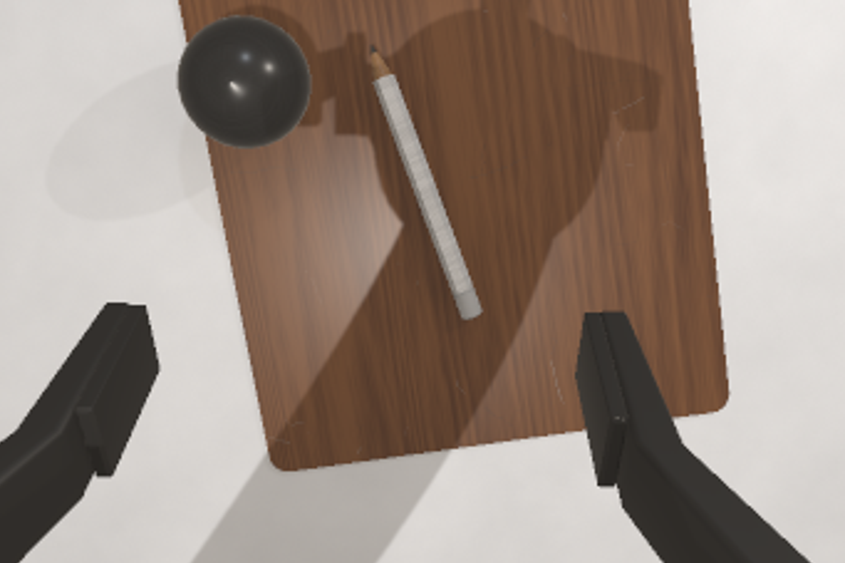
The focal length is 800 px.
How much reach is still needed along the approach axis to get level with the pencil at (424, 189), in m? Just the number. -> 0.233
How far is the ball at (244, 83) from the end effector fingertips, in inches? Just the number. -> 8.8
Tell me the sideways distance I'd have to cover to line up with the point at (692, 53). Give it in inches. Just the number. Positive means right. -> +5.0
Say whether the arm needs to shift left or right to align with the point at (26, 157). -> left
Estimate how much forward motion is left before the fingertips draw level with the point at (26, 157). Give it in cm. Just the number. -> 25.0
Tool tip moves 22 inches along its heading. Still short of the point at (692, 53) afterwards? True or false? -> false
